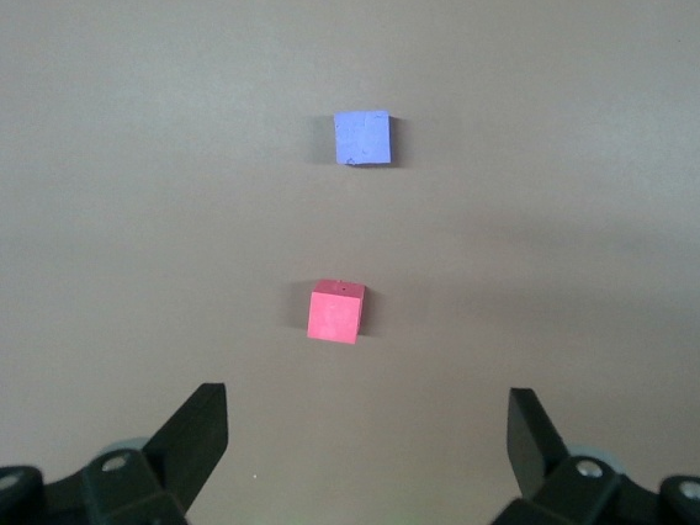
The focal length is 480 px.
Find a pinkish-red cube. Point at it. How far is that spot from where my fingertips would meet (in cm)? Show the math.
Where the fingertips would meet: at (368, 415), depth ≈ 16.4 cm
Pinkish-red cube: at (335, 303), depth ≈ 57.9 cm
Forward = object depth - fingertip depth = 57.9 - 16.4 = 41.5 cm
Right of the fingertips ≈ -6.5 cm
Down from the fingertips ≈ 2.2 cm
Total distance = sqrt(forward^2 + right^2 + down^2) = sqrt(41.5^2 + (-6.5)^2 + 2.2^2) = 42.1 cm
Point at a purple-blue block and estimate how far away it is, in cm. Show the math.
Position in the image: (362, 131)
Edge pixels: (361, 111), (364, 163)
Size in pixels = sqrt((364 - 361)^2 + (163 - 111)^2) = 52 px
True size ≈ 5.8 cm
Depth = focal length * true size / size in pixels = 480 * 5.8 / 52 = 53.5 cm
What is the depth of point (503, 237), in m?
0.622
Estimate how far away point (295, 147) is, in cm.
60.8
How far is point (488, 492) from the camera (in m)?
0.681
